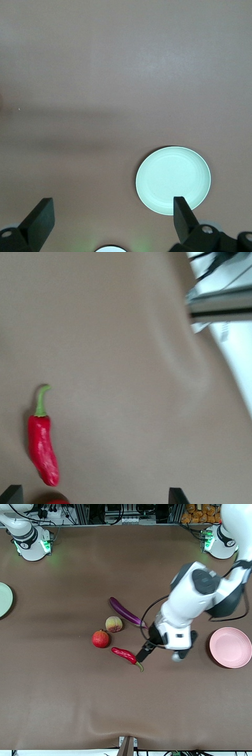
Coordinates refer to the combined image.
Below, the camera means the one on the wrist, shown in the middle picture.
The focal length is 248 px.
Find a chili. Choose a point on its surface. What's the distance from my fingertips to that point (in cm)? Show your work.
Where the fingertips would meet: at (96, 501), depth ~ 16.4 cm
Chili: at (43, 448), depth ~ 38.5 cm
Forward = object depth - fingertip depth = 38.5 - 16.4 = 22.1 cm
Right of the fingertips ~ -9.6 cm
Down from the fingertips ~ 0.2 cm
Distance = sqrt(forward**2 + right**2 + down**2) = sqrt(22.1**2 + (-9.6)**2 + 0.2**2) = 24.1 cm
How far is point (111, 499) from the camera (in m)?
0.508
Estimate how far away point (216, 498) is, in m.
0.613
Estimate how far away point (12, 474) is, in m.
0.415
